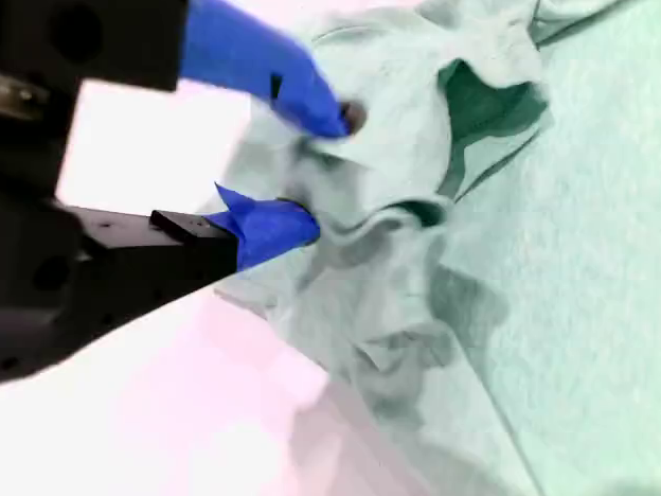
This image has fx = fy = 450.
Estimate how far from the lens the point at 102,482 is. 0.231 m from the camera.
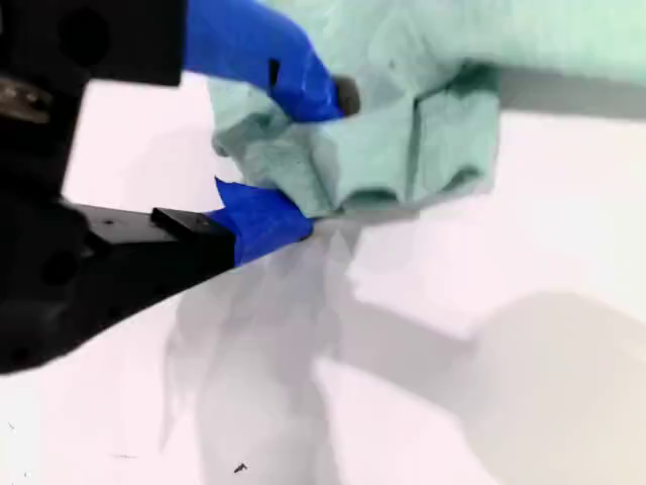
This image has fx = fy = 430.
Estimate how far from the lens the point at 574,310 is. 0.069 m from the camera.
